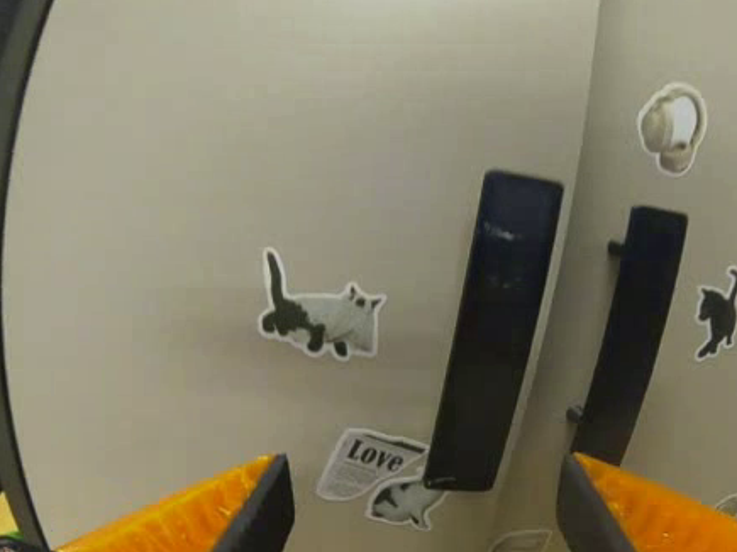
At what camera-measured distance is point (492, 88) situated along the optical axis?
0.167m

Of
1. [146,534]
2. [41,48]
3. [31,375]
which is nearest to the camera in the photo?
[146,534]

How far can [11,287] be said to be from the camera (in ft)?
0.564

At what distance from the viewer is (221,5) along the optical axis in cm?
15.7

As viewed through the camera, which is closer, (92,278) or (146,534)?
(146,534)

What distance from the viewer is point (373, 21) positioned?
0.161 metres

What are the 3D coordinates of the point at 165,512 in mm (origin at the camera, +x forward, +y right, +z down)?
(111, -49, 64)

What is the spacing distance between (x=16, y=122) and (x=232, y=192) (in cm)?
9.0

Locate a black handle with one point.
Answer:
(497, 332)

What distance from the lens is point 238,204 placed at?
171 mm

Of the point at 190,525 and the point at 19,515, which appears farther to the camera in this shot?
the point at 19,515

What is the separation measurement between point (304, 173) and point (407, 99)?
43 mm

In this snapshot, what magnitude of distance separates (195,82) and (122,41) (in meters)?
0.034

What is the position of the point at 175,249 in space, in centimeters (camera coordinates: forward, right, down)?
(17.3, -6.5, -0.9)

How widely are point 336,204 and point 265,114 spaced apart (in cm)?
4.1

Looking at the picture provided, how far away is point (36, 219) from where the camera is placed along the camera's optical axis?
0.167m

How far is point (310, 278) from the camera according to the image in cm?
17.7

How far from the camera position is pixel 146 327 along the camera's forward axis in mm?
178
